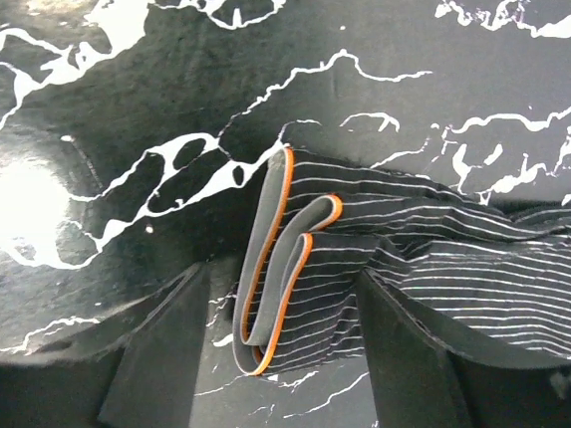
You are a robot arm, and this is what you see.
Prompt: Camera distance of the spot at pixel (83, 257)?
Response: 5.3 inches

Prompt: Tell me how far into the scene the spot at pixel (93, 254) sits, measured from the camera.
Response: 5.3 inches

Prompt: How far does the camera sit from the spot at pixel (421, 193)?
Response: 6.8 inches

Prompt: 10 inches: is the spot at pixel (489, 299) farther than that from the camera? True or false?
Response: false

